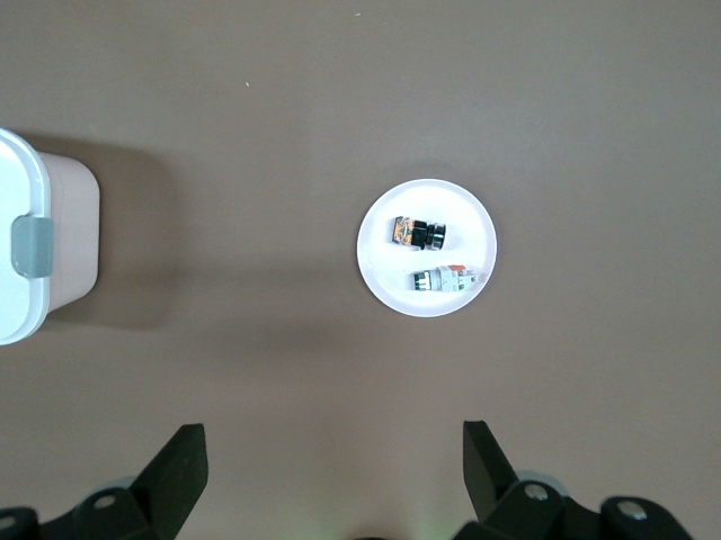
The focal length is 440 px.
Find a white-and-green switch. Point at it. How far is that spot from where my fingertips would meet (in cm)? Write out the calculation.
Where the fingertips would meet: at (334, 430), depth: about 16.4 cm
White-and-green switch: at (447, 279), depth: about 56.6 cm
Ahead = object depth - fingertip depth = 56.6 - 16.4 = 40.2 cm
Right of the fingertips: about 12.1 cm
Down from the fingertips: about -5.0 cm
Straight-line distance = sqrt(ahead^2 + right^2 + down^2) = sqrt(40.2^2 + 12.1^2 + (-5.0)^2) = 42.3 cm
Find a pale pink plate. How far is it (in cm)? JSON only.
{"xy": [382, 270], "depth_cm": 60.1}
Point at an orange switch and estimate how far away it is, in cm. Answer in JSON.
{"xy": [418, 234], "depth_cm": 56.5}
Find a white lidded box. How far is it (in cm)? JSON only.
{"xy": [23, 254], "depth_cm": 44.9}
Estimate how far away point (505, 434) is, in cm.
63.7
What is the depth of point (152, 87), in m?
0.573
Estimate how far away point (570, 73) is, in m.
0.552
